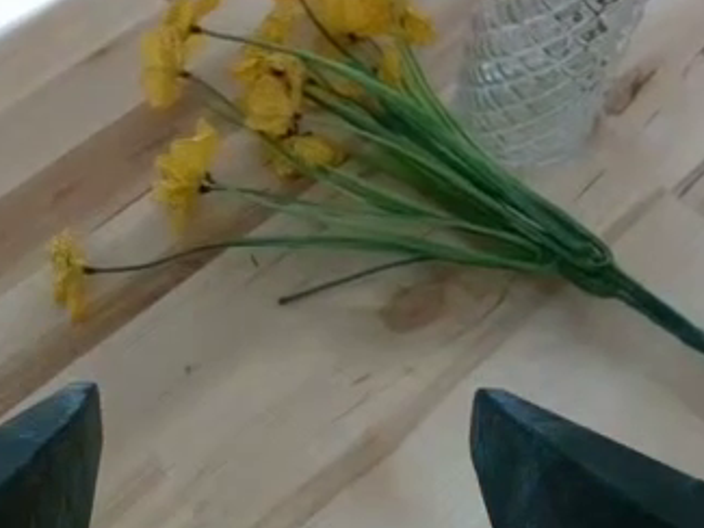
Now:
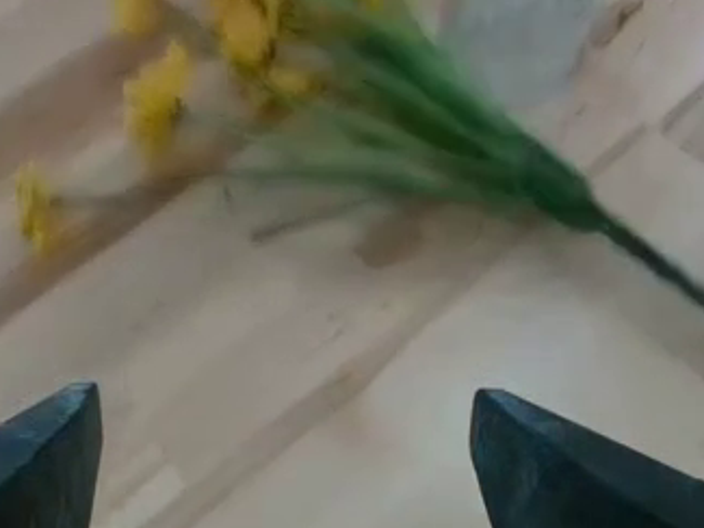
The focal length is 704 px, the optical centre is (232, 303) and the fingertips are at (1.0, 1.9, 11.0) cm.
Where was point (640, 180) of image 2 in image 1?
[657, 245]
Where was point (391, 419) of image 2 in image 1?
[418, 481]
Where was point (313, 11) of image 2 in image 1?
[334, 86]
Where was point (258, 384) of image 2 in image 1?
[287, 447]
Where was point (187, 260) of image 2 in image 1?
[216, 326]
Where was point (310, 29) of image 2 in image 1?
[332, 102]
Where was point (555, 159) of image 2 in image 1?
[574, 224]
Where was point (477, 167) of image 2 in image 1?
[498, 233]
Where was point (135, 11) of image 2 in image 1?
[165, 88]
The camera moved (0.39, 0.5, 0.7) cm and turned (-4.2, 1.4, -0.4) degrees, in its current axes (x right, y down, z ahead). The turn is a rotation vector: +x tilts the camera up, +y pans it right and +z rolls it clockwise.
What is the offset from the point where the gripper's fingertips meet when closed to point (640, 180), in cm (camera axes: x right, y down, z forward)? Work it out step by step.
In image 1: (657, 245)
Lens distortion: small
Without the rotation = (657, 245) rotated by (4.2, -1.4, 0.4) degrees = (638, 197)
Disparity in y = 197 - 180 = 17 px
Pixels from centre = 197 - 303 = -106 px
Depth = (focal length * move down - pixels from centre * move ahead) / disparity = (704 * 0.5 - (-106) * 0.7) / 17 = (352 - (-74.2)) / 17 = 426.2 / 17 = 25.1 cm
Right of the camera: about 14.7 cm
Down from the camera: about -4.4 cm
From the fingertips = (right, down, depth) - fingertips = (14.7, -4.4, 25.1) - (1.0, 1.9, 11.0) = (13.7, -6.3, 14.1) cm
If I closed now, would that point be between the fingertips? no
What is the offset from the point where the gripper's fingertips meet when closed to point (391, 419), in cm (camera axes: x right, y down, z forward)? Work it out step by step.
In image 1: (418, 481)
Lens distortion: small, but the parallax is too slight for a reliable depth
Estimated depth: about 22.7 cm
Right of the camera = (x - centre x) * depth / focal length = (391 - 232) * 22.7 / 704 = 5.1 cm
Down from the camera = (y - centre y) * depth / focal length = (419 - 303) * 22.7 / 704 = 3.7 cm
From the fingertips = (right, down, depth) - fingertips = (5.1, 3.7, 22.7) - (1.0, 1.9, 11.0) = (4.1, 1.8, 11.7) cm
If I closed now, would that point be between the fingertips? no
